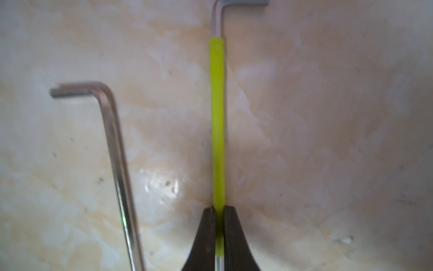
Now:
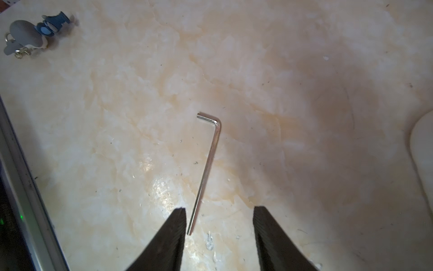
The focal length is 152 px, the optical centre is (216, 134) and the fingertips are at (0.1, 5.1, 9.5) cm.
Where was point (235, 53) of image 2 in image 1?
out of view
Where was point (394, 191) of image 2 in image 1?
out of view
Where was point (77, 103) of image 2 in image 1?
out of view
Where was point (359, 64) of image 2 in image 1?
out of view
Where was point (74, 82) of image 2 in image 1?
out of view
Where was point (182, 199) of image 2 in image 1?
[108, 246]
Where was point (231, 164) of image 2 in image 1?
[162, 156]
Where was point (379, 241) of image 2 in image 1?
out of view
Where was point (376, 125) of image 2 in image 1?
out of view
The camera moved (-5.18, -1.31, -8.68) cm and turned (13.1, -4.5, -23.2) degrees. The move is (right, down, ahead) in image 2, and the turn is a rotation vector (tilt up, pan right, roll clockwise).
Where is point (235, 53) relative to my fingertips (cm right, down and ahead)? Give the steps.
Match in image 1: out of view, so can't triangulate
Depth by eye ≈ 19.9 cm
Right of the camera ≈ 2.5 cm
Down from the camera ≈ -9.8 cm
Offset = (right, down, depth) − fingertips = (2.5, -9.8, 19.9) − (0.1, 5.1, 9.5) = (2.4, -14.9, 10.4) cm
Between the fingers? no
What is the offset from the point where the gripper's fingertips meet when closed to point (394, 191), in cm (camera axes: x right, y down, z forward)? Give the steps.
Match in image 1: out of view, so can't triangulate
Depth by eye ≈ 16.6 cm
Right of the camera ≈ 19.6 cm
Down from the camera ≈ 5.9 cm
Offset = (right, down, depth) − fingertips = (19.6, 5.9, 16.6) − (0.1, 5.1, 9.5) = (19.5, 0.8, 7.1) cm
Between the fingers? no
